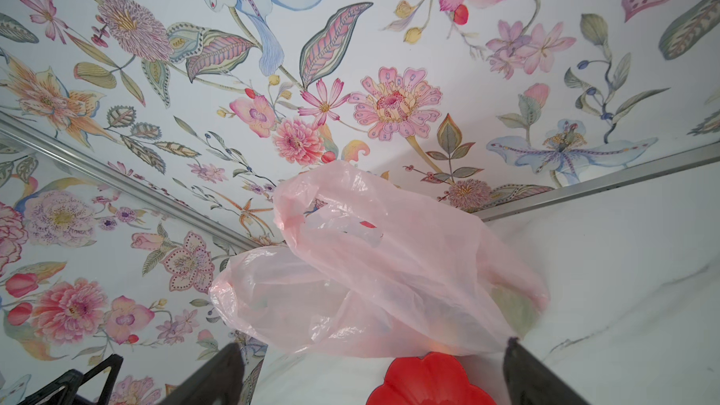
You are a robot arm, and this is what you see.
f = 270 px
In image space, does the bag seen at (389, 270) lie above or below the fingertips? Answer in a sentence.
In the frame, the bag seen at (389, 270) is above the fingertips.
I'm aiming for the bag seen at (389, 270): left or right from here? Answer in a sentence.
To bring the tool in line with the bag seen at (389, 270), nudge it right.
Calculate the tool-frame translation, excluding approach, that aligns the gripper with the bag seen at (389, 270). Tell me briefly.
The gripper should go 2.4 cm right and 10.6 cm down.
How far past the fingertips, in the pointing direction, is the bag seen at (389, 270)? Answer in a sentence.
Ignoring sideways offset, the bag seen at (389, 270) is ahead of the fingertips along the gripper's pointing direction by 17.2 cm.
